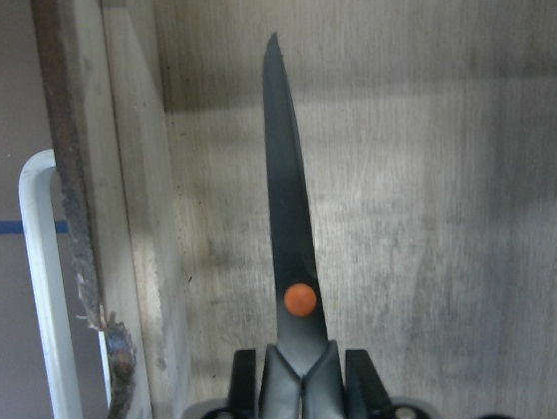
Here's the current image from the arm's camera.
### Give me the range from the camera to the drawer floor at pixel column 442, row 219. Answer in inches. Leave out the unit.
8.7

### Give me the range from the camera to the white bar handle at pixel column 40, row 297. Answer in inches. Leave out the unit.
7.8

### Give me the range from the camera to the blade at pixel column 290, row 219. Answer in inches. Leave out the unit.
5.7

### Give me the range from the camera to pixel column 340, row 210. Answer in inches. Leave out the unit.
8.8

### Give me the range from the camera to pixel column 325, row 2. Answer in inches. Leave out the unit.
8.0

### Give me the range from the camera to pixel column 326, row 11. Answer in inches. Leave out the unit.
8.0

